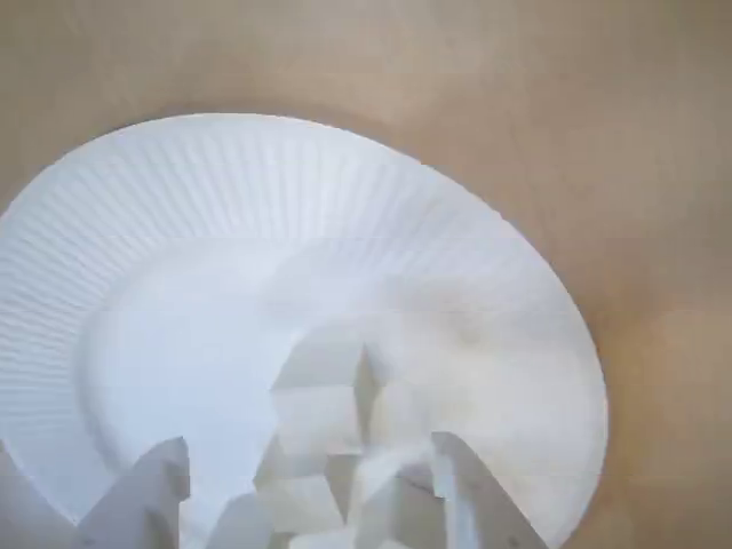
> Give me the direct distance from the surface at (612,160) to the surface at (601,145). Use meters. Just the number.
0.004
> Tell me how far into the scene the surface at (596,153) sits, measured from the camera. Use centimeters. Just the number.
9.0
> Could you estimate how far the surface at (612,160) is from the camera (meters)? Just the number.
0.090
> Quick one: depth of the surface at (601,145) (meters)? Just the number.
0.089
